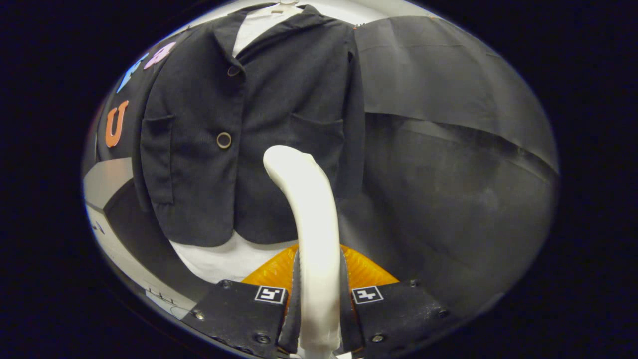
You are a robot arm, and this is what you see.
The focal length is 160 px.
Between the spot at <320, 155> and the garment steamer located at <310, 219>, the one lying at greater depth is the spot at <320, 155>.
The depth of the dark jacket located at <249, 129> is nineteen centimetres.
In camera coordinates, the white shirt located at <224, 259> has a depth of twenty-two centimetres.
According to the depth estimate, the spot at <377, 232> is fifty-eight centimetres from the camera.
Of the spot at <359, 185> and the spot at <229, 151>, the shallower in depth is the spot at <229, 151>.
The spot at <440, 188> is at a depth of thirty-five centimetres.
